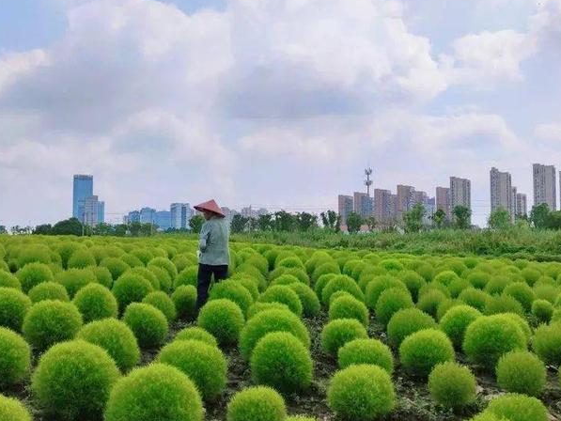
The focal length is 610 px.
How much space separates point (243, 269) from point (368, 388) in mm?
7004

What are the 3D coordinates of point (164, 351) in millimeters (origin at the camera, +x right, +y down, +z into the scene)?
(-1134, 1388, 6007)

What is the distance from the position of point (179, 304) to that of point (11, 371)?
402 cm

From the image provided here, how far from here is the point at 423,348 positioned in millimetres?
7229

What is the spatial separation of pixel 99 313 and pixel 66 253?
5.83 metres

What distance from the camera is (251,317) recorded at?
27.4 feet

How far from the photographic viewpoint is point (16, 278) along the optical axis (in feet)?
31.0

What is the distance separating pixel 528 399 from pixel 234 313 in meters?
3.81

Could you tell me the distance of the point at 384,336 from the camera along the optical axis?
9583 mm

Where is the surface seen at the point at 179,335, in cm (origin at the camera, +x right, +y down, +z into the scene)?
(-111, 138, 673)

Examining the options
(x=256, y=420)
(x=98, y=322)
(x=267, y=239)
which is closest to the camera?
(x=256, y=420)

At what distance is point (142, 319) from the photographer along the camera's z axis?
776cm

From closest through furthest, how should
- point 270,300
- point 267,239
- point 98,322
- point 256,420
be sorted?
point 256,420 → point 98,322 → point 270,300 → point 267,239

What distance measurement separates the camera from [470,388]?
639 cm

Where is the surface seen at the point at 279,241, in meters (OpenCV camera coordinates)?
(-0.07, 2.06, 41.14)

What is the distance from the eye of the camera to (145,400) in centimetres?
473

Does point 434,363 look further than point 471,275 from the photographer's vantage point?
No

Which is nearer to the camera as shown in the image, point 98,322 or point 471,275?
point 98,322

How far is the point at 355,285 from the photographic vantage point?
11062 mm

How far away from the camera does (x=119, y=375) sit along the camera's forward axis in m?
5.71

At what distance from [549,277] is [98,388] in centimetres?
1047

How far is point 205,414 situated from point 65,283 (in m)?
4.63

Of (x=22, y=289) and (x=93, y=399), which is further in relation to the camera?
(x=22, y=289)
